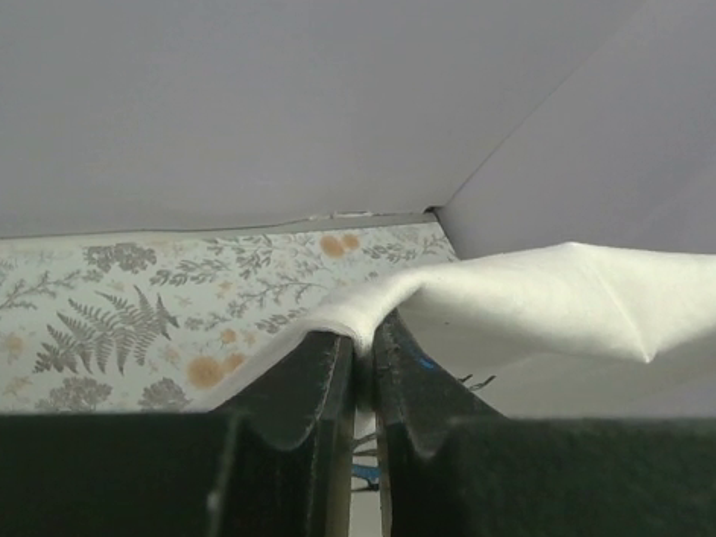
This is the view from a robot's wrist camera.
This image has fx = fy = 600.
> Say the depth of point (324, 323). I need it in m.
Maybe 0.121 metres.
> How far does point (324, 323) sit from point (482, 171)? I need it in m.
My estimate is 0.948 metres.
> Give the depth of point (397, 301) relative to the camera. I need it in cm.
Roughly 13.9 centimetres from the viewpoint.
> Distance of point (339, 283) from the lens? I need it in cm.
It's 85.8 centimetres away.
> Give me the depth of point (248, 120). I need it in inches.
About 26.5 inches.
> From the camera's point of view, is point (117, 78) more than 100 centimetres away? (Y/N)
N
